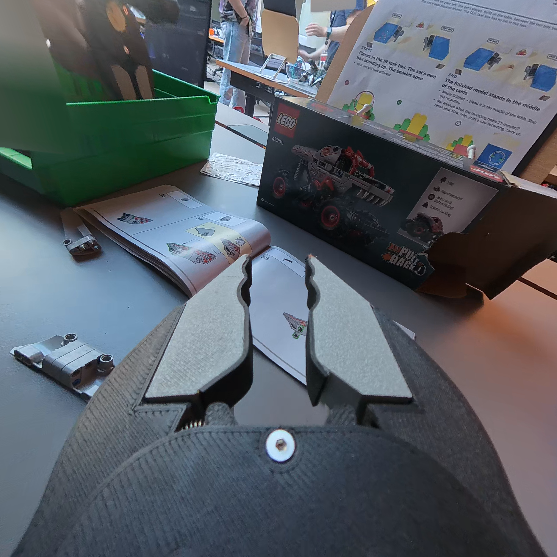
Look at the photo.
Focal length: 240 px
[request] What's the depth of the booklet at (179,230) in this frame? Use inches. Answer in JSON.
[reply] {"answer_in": 10.6}
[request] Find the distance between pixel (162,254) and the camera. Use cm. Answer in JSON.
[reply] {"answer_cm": 22.5}
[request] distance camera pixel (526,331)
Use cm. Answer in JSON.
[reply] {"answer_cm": 30.3}
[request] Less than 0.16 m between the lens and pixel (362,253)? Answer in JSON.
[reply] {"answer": false}
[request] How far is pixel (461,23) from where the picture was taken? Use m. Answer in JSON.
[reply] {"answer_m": 0.323}
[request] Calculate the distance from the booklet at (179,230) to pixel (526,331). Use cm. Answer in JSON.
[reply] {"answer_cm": 44.5}
